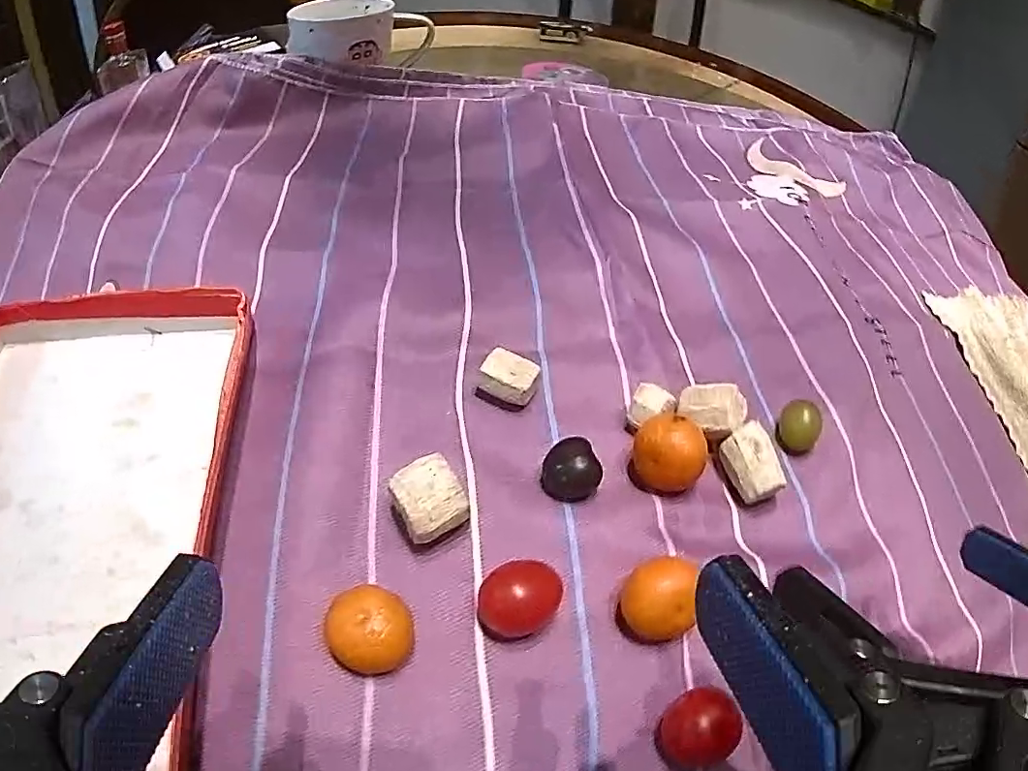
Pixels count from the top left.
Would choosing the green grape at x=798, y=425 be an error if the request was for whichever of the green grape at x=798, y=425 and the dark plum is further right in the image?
no
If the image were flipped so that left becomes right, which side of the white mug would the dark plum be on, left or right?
left
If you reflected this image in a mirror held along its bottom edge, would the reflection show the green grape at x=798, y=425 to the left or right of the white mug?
right
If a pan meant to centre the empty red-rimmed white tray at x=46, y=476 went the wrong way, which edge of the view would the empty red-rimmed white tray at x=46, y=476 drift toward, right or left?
left
